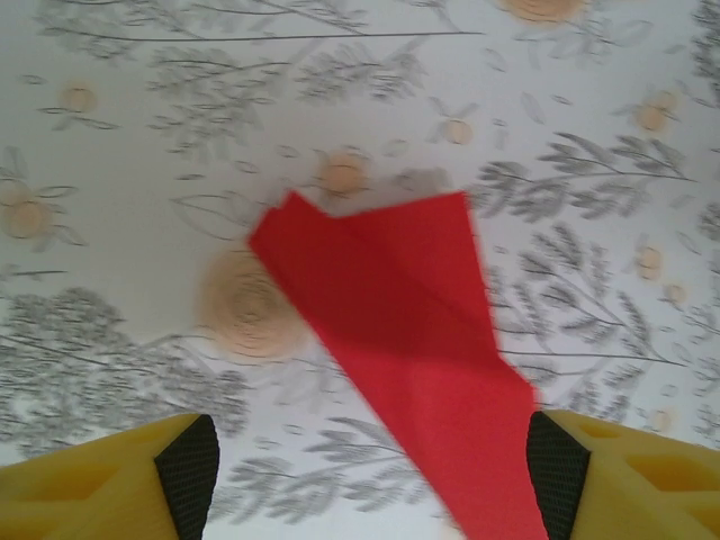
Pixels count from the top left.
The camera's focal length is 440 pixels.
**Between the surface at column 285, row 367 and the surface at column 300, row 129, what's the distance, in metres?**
0.085 m

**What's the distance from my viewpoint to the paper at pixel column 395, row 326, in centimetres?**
15.7 cm

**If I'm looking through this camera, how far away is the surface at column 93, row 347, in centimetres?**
14.3 cm

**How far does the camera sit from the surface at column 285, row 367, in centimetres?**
15.5 cm

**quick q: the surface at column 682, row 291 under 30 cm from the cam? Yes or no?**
yes

